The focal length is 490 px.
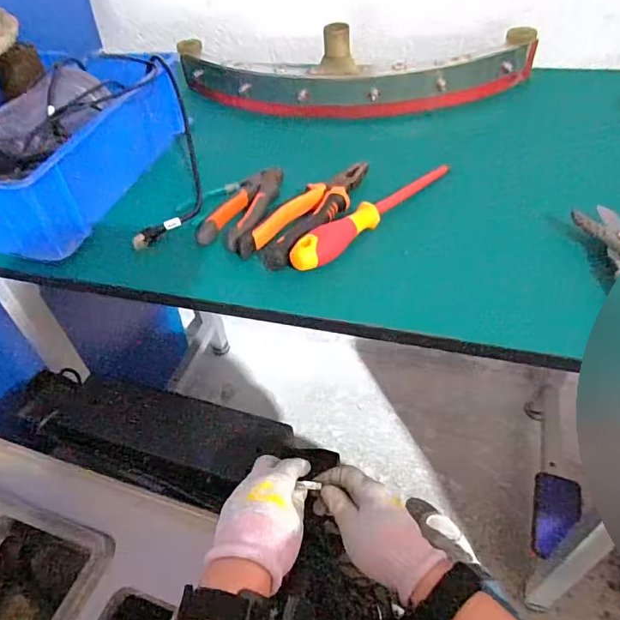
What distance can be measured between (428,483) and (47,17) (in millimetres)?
1102

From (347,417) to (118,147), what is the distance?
0.866m

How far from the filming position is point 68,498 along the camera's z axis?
1.669 feet

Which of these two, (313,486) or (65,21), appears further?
(65,21)

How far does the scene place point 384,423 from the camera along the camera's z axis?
3.984 ft

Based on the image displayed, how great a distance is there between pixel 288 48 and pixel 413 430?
915 millimetres

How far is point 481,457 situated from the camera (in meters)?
1.173

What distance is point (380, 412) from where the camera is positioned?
123.7 centimetres

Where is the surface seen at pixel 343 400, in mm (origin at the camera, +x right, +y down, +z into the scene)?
(87, 239, 1277)

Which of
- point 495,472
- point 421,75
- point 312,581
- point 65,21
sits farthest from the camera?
point 495,472

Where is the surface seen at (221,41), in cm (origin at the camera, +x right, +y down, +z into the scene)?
(-16.4, -49.2, 93.1)

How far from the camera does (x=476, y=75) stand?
711 millimetres

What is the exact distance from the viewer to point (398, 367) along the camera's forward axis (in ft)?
4.479

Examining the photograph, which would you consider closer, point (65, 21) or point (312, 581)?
point (312, 581)

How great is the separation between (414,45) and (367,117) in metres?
0.214

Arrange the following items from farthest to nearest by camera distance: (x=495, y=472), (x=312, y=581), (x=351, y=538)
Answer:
1. (x=495, y=472)
2. (x=312, y=581)
3. (x=351, y=538)

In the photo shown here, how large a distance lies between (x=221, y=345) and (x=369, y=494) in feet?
3.254

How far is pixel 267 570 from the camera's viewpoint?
34.7 cm

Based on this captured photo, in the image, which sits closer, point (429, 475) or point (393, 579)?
point (393, 579)

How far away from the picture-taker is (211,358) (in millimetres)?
1370

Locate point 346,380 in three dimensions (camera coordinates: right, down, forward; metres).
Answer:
(0.097, 0.193, 1.321)

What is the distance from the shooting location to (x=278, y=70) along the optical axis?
713 millimetres

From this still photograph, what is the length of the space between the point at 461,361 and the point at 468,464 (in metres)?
0.294
